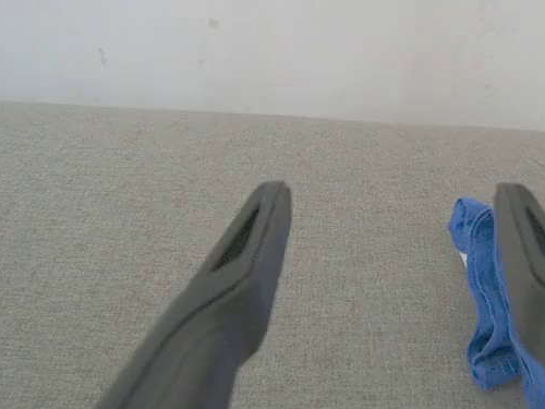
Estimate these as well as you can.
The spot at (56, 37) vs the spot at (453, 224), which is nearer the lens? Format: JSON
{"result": "spot at (453, 224)"}
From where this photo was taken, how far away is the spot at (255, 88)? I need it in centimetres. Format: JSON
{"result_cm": 64.0}
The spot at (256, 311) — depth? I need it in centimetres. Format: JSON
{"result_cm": 9.3}
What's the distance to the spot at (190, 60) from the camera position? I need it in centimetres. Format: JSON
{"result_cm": 62.7}
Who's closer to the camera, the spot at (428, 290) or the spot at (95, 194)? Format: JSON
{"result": "spot at (428, 290)"}
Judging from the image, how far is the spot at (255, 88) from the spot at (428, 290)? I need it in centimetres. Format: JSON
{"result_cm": 39.2}
